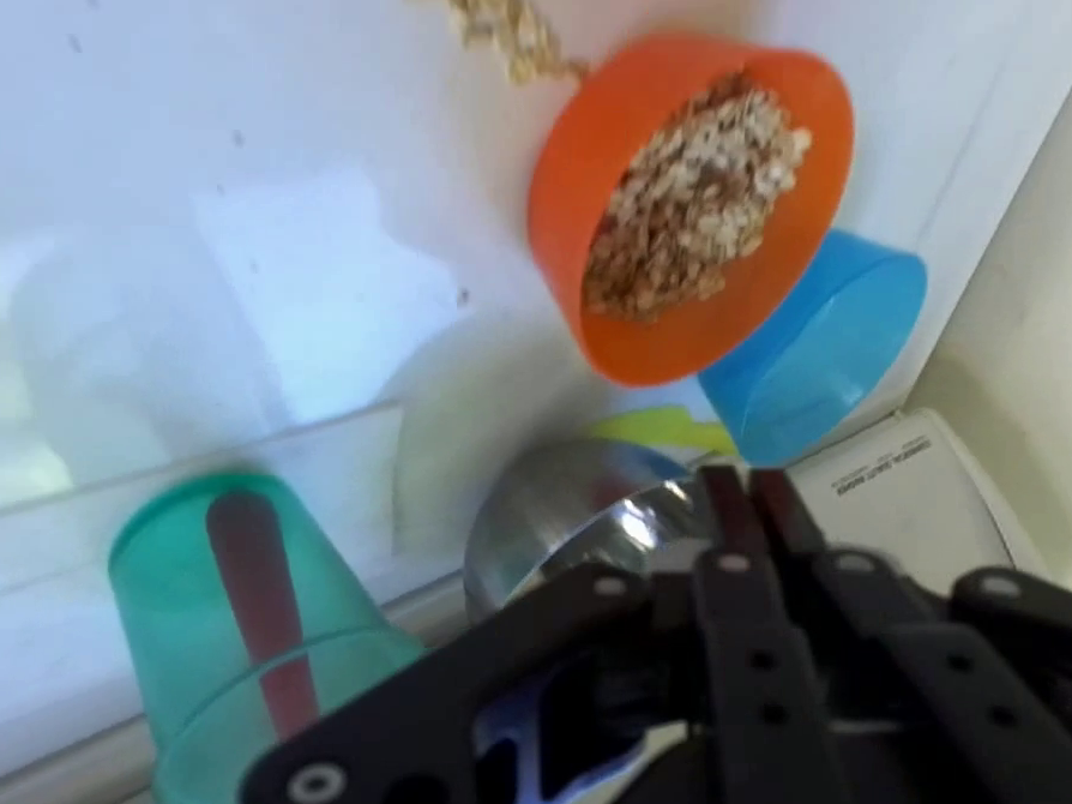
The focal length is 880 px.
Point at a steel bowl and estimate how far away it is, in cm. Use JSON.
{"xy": [590, 501], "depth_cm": 34.3}
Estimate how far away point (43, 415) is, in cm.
23.9
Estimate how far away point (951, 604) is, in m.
0.122
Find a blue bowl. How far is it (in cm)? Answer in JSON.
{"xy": [771, 365], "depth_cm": 37.0}
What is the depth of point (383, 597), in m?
0.393
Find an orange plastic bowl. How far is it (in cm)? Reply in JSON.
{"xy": [664, 69], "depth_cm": 26.3}
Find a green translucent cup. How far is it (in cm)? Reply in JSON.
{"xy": [260, 635], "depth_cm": 24.6}
